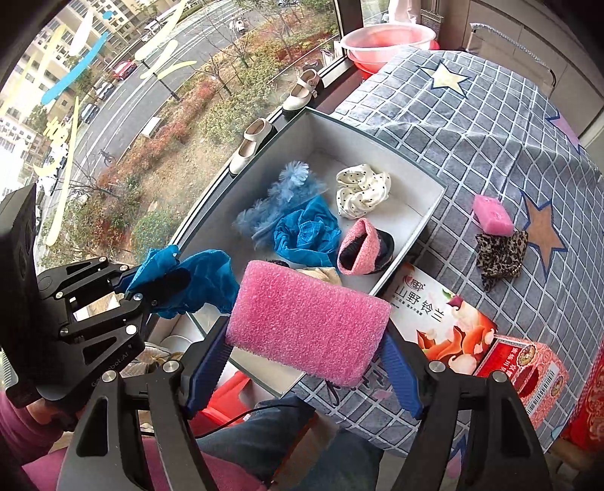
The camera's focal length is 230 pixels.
Operator: Pulling the leopard scrunchie to centre it in the picture: is the trailing edge its right or left side?
Robot: Right
Operator: Turning the camera which way, left or right, would fail to move the leopard scrunchie toward the centre of the frame?
Robot: Left
